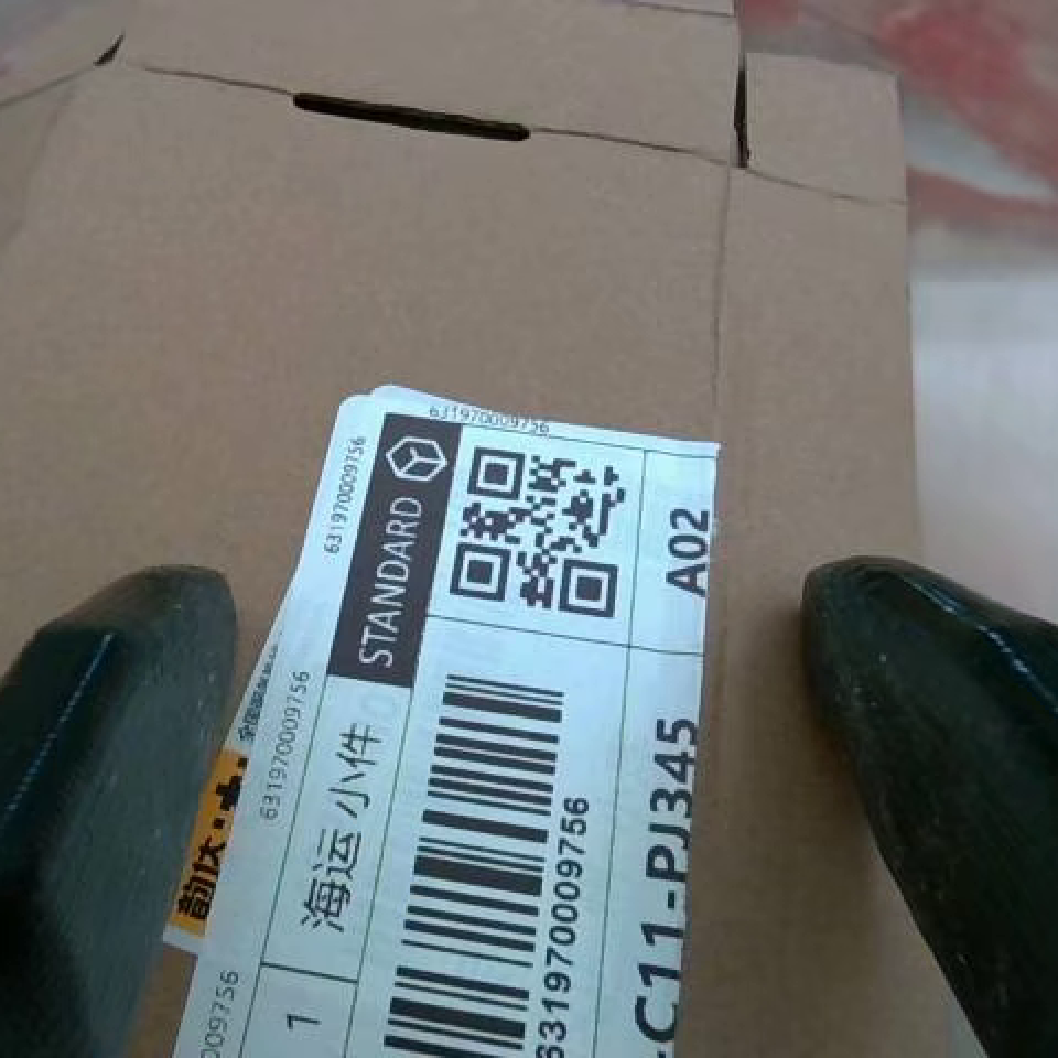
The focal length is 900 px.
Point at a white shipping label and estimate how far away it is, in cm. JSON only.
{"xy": [452, 880], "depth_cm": 8.9}
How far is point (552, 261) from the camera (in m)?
0.129
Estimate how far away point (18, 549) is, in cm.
10.8
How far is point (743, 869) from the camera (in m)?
0.090
